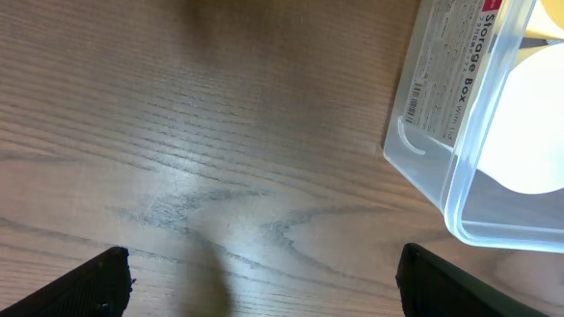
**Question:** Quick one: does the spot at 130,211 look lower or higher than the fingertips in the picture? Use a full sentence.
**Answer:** The spot at 130,211 is higher in the picture.

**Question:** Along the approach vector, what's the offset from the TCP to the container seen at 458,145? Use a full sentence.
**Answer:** The forward distance from the fingertips along the gripper's pointing direction to the container seen at 458,145 is 6.5 centimetres.

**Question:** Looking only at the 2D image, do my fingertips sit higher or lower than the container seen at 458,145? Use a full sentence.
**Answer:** The fingertips are lower in the 2D image.

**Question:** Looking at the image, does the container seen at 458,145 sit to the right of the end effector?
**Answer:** yes

